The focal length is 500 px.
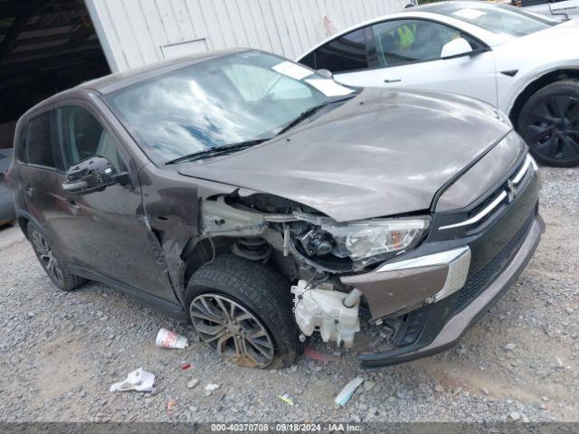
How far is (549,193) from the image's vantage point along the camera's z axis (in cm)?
427

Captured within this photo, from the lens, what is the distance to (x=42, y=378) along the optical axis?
3.45m

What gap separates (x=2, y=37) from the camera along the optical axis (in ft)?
43.9

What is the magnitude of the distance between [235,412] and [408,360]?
99 centimetres

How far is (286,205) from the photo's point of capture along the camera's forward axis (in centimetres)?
239

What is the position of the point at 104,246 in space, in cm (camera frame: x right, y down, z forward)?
(-127, 20, 345)

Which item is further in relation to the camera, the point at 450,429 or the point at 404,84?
the point at 404,84

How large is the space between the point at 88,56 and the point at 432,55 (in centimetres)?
1611

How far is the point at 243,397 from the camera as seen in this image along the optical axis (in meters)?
2.77

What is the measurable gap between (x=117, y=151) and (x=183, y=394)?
1.50 m

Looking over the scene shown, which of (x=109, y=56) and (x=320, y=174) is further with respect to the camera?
(x=109, y=56)

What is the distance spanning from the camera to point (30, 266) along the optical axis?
564 cm

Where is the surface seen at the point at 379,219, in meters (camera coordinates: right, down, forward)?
(0.40, 0.01, 2.21)

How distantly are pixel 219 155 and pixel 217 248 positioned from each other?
21.1 inches

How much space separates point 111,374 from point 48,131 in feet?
6.24

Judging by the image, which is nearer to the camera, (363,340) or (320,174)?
(320,174)

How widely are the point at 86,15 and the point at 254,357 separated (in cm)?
1312

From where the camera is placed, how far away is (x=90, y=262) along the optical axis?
3.77 meters

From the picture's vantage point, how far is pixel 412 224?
219cm

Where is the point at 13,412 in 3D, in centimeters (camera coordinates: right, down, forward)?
(-173, 122, 315)

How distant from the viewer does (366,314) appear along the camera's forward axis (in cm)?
248

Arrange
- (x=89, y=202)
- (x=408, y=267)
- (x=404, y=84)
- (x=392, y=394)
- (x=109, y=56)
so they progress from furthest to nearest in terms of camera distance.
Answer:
(x=109, y=56)
(x=404, y=84)
(x=89, y=202)
(x=392, y=394)
(x=408, y=267)

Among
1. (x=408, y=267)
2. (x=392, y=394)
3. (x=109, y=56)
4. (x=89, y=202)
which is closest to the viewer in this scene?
(x=408, y=267)
